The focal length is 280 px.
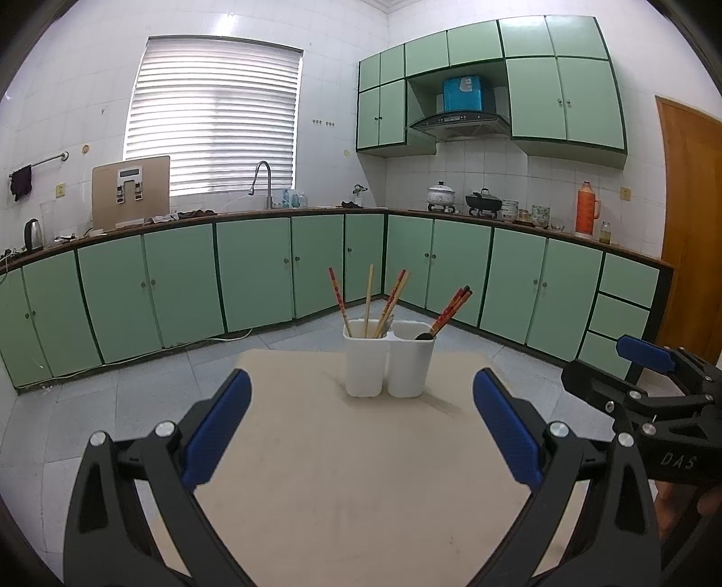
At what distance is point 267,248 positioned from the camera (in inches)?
63.82

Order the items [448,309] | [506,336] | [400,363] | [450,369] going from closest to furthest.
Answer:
[448,309] → [400,363] → [450,369] → [506,336]

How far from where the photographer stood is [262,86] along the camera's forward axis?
1698 mm

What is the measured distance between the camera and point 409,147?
7.280 ft

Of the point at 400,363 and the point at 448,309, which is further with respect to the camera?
the point at 400,363

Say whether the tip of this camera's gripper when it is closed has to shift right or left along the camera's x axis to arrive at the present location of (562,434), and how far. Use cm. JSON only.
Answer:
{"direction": "right", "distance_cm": 6.4}

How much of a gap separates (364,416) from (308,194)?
7.380ft

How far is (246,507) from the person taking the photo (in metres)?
0.242

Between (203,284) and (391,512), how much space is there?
154.8 centimetres

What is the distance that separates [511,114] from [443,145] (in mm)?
971

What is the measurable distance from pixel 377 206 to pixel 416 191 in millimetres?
482

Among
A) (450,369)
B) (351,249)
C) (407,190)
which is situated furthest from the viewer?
(407,190)

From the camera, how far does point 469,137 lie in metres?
2.018

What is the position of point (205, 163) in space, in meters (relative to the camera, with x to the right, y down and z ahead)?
(-1.179, -0.994, 1.653)

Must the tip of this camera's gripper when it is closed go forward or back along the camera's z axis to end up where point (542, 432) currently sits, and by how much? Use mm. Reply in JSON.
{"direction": "back", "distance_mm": 62}

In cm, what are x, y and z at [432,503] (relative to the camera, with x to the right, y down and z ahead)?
(8.5, 25.4, 26.3)

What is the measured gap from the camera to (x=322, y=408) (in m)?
0.437

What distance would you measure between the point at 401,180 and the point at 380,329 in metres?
2.607

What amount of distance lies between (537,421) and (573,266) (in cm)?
162.4

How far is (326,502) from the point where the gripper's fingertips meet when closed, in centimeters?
25.7

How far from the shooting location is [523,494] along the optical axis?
0.251 m

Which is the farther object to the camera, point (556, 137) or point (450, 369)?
point (556, 137)

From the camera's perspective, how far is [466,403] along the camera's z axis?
450 millimetres

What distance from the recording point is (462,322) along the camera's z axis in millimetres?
1904

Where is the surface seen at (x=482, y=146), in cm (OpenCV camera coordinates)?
(102.0, -129.0, 196.4)

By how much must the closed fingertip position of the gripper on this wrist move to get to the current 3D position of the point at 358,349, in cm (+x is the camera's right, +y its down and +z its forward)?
(-0.7, 4.8, 30.1)

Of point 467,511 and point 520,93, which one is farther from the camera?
point 520,93
